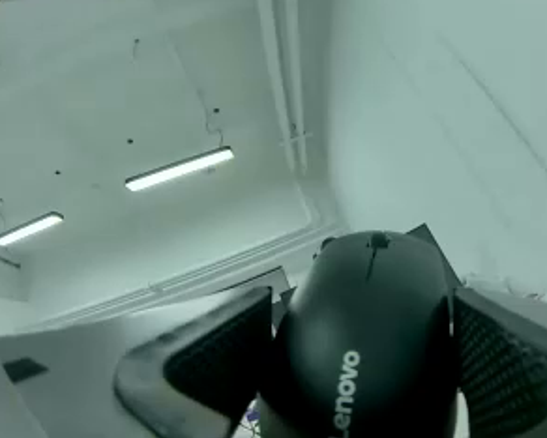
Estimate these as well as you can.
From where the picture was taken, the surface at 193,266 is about 393.1 cm away.
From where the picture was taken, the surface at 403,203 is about 175.3 cm away.
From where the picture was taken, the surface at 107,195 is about 375.7 cm away.
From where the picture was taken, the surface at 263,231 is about 399.8 cm away.
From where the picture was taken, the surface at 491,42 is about 55.2 cm away.
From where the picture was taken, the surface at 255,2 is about 198.6 cm away.
